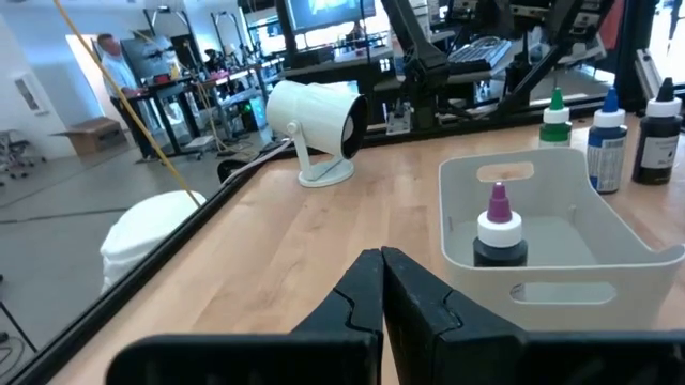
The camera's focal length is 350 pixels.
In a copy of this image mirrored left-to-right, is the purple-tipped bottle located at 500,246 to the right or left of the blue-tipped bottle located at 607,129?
right

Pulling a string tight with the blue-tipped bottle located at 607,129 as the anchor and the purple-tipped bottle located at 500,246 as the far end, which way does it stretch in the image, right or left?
left

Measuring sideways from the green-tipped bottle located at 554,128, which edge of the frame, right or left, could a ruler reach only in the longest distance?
left

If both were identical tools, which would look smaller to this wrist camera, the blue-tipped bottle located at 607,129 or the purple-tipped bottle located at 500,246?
the blue-tipped bottle

